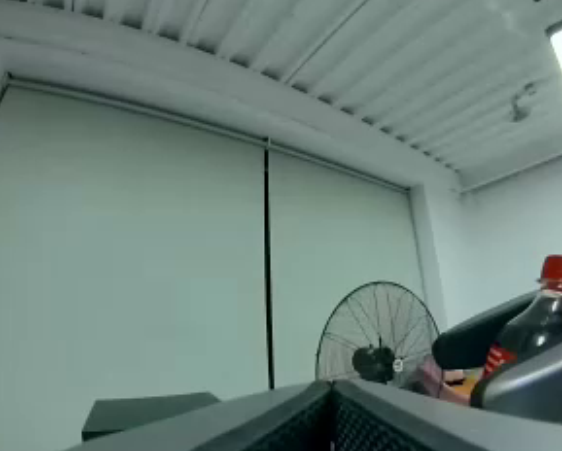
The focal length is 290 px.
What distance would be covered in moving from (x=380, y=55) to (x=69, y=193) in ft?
6.471

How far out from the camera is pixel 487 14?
4.202 feet

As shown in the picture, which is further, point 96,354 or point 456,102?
point 456,102

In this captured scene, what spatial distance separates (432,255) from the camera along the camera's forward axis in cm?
250.2

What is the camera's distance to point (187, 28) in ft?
5.044

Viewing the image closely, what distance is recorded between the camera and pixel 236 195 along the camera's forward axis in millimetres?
1883

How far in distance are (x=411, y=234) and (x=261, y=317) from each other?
170.8 cm

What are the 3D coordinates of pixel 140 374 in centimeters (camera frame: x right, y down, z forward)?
(-72.3, 72.8, 134.7)

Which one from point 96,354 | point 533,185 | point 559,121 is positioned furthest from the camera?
point 533,185

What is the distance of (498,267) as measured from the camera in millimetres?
2488

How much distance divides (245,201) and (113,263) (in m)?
0.853

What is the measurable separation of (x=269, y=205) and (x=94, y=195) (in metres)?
1.034

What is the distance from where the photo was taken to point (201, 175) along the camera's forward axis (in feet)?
5.912

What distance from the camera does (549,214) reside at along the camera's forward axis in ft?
6.952

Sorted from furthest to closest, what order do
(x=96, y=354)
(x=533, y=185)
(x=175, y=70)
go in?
1. (x=533, y=185)
2. (x=175, y=70)
3. (x=96, y=354)

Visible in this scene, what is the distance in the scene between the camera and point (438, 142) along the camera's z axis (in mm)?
2482

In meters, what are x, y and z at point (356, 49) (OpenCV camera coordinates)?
(0.442, -1.122, 1.675)

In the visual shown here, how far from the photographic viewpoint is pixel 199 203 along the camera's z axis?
1.752 meters

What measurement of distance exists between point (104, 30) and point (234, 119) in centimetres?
93.6

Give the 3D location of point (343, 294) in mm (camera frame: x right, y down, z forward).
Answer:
(444, 504, 2064)

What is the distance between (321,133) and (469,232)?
2.064 m

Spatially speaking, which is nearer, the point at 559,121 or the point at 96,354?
the point at 96,354

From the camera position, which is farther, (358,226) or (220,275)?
(358,226)
